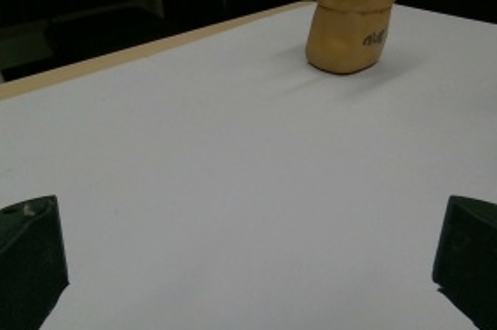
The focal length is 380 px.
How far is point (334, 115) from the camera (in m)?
0.33
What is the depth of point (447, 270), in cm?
9.0
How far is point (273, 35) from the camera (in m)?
0.49
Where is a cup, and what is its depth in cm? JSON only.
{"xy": [348, 33], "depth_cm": 36.2}
